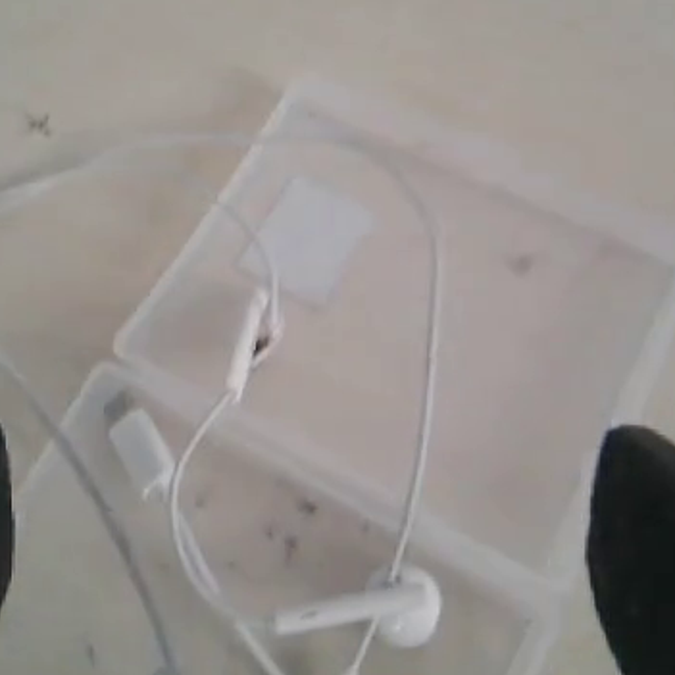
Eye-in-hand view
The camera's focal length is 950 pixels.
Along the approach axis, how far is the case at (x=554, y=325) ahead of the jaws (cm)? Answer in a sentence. The forward distance from the fingertips along the gripper's pointing direction to the case at (x=554, y=325) is 10.7 centimeters.
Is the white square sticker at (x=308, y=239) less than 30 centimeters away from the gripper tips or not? yes
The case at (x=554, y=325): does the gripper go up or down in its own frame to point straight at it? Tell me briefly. The gripper should go down.
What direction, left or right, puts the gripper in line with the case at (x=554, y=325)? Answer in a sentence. To line up with the case at (x=554, y=325), the gripper must shift right.
